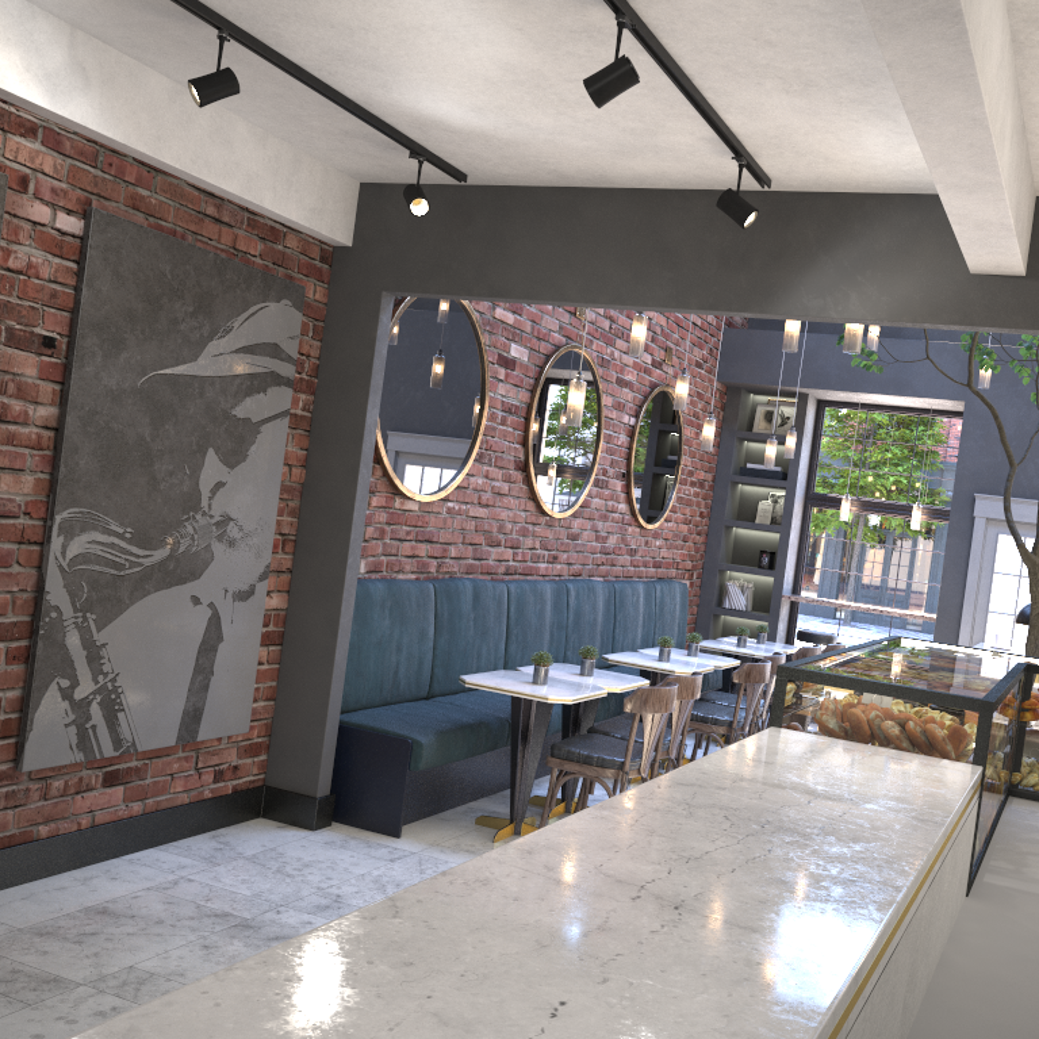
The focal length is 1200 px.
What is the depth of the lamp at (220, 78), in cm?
378.1
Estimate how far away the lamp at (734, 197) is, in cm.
438.7
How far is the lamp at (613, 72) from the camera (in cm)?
328.1
